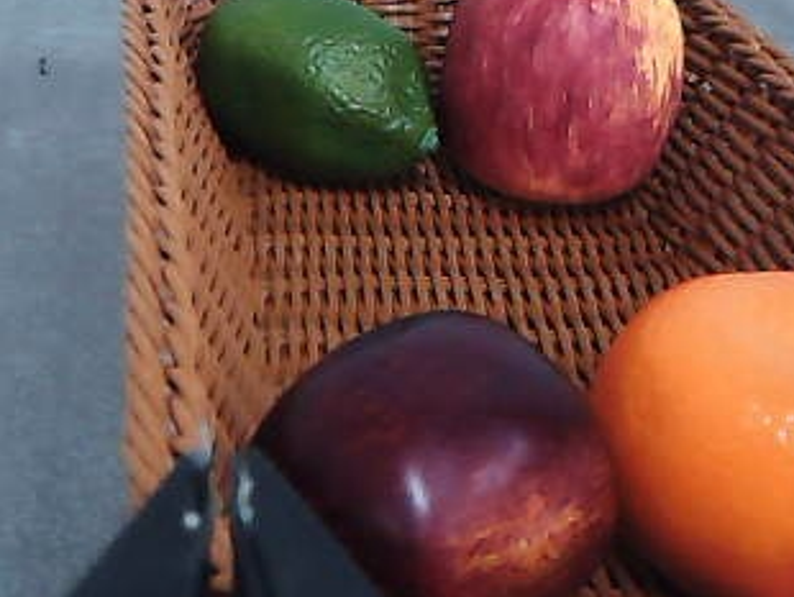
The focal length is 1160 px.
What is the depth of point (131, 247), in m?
0.25
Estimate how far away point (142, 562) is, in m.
0.10
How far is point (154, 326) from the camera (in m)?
0.23
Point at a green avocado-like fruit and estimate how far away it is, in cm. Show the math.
Location: (311, 80)
Endpoints: (205, 32), (436, 147)
Size in the image = sqrt((436 - 205)**2 + (147 - 32)**2) = 258 px
Physical size ~ 8.1 cm
Depth = focal length * physical size / size in the image = 1160 * 8.1 / 258 = 36.4 cm
